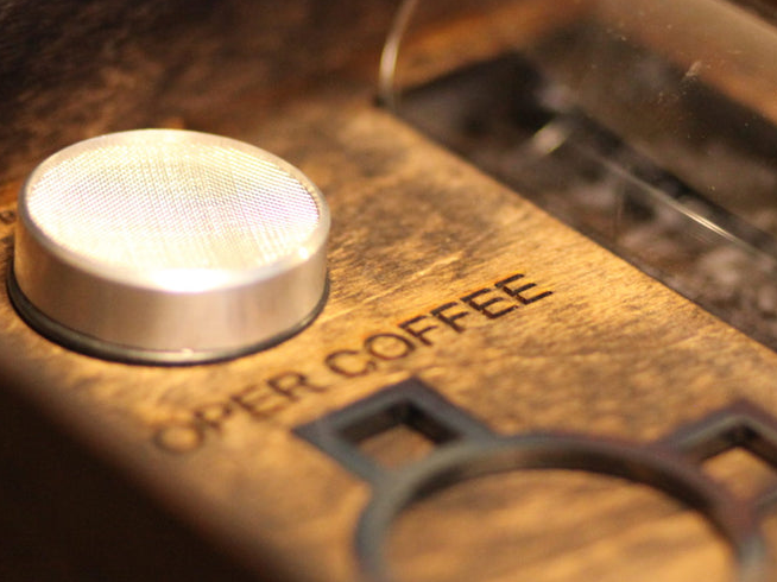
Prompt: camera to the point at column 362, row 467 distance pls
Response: approx. 50.9 centimeters

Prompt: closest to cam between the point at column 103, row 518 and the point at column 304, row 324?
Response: the point at column 103, row 518

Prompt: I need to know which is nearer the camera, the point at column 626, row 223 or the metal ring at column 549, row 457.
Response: the metal ring at column 549, row 457

